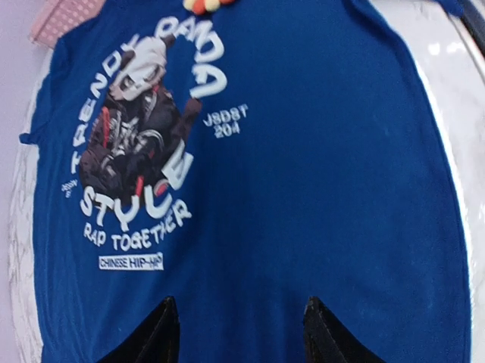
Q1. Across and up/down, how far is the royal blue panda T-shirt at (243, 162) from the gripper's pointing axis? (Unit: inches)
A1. 0.1 in to the right / 1.1 in up.

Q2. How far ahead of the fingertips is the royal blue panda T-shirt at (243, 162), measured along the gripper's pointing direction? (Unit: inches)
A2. 3.3 in.

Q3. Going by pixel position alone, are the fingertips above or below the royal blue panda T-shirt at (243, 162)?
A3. Below.

